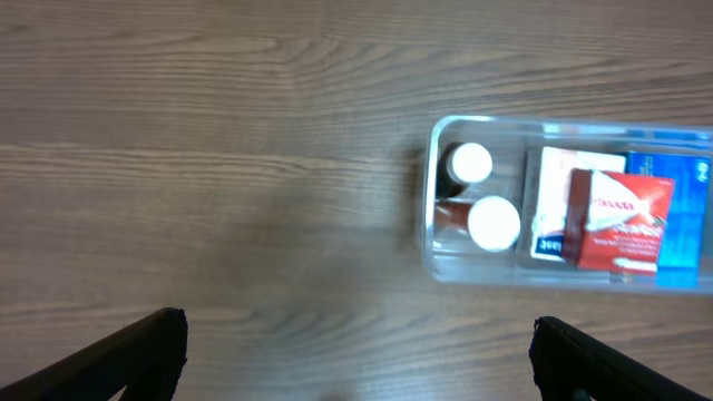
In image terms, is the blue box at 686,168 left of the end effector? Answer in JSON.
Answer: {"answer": false}
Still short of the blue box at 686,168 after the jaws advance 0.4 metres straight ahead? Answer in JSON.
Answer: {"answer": false}
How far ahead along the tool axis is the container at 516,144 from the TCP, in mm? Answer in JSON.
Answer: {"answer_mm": 298}
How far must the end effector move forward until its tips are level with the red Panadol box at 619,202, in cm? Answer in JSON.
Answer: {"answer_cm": 20.7}
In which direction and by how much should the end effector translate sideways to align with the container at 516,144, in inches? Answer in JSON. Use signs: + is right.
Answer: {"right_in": 6.6}
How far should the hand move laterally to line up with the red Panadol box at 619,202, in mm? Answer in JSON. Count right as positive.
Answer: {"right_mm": 226}
